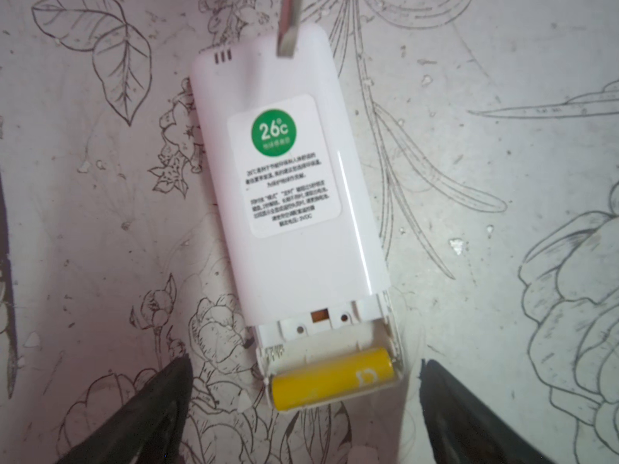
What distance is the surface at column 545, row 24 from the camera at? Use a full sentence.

The camera sees the surface at column 545, row 24 at a depth of 10.7 cm.

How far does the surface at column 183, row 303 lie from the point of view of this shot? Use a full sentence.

Seen from the camera, the surface at column 183, row 303 lies at a depth of 10.8 cm.

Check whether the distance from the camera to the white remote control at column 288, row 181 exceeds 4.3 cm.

yep

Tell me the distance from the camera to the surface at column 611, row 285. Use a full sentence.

In camera coordinates, the surface at column 611, row 285 has a depth of 10.6 cm.

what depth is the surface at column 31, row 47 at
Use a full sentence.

The surface at column 31, row 47 has a depth from the camera of 10.9 cm.

